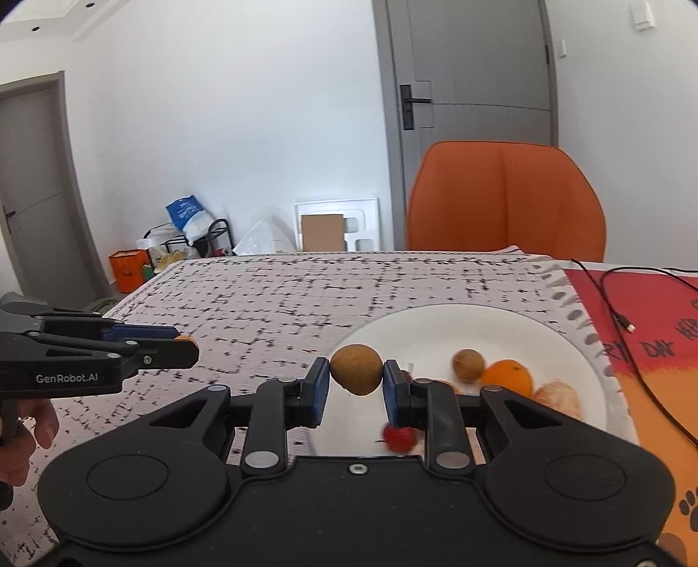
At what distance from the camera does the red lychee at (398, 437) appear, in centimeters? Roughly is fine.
19 centimeters

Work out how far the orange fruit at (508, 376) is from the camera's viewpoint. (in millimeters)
197 millimeters

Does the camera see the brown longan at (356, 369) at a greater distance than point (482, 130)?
No

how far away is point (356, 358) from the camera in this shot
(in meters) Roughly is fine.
0.13 meters

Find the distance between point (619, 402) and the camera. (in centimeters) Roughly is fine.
18 centimeters

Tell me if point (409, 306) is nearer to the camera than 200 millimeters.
No

